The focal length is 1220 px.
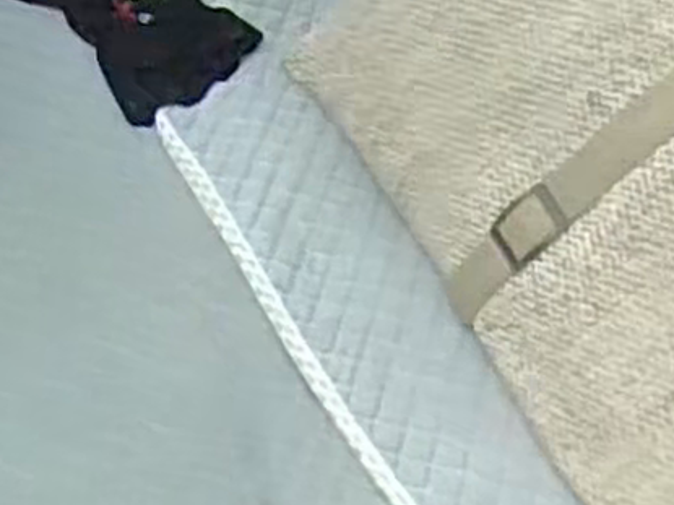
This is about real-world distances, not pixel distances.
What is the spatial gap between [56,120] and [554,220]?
43.4cm

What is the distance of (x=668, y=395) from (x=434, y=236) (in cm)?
22.1

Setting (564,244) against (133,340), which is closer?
(564,244)

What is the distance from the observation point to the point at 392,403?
2.749ft

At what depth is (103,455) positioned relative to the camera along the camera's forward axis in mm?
842

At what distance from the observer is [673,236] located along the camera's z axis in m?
0.758

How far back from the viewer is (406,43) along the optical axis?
948 mm

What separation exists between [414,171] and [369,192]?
0.074 meters

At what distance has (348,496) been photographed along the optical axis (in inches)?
30.70

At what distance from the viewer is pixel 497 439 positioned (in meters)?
0.825

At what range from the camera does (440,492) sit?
0.788 meters

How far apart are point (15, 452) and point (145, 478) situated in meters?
0.096

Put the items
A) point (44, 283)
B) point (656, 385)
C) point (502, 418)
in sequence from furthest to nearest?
point (44, 283), point (502, 418), point (656, 385)

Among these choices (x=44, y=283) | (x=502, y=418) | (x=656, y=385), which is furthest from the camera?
(x=44, y=283)

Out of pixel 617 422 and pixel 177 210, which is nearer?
pixel 617 422

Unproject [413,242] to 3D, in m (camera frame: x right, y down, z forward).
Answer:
(0.059, -0.007, 0.945)

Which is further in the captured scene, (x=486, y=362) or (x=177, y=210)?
(x=177, y=210)

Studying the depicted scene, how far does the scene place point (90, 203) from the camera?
3.142ft

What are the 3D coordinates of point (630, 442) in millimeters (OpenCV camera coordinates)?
(185, 120, 767)

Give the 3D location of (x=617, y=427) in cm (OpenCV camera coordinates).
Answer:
(17.8, 11.1, 77.4)

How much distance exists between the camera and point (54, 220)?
95.0 cm

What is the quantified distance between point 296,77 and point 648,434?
0.457 metres

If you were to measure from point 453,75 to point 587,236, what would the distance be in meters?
0.177
